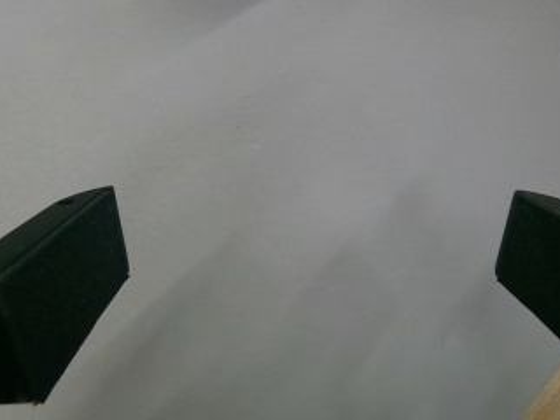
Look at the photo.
* **farther of the spot at pixel 228,126 and the spot at pixel 221,265:** spot at pixel 228,126
* **camera-to-spot at pixel 471,217 distance (cm):** 13.3
* **camera-to-spot at pixel 244,377 distance (cm):** 11.4
* **the spot at pixel 244,377 to the spot at pixel 63,119 straight line (cm):** 11.9
* **sensor-to-spot at pixel 116,144 distance (cm):** 14.6
* **camera-to-spot at pixel 63,119 distance (cm):** 15.0
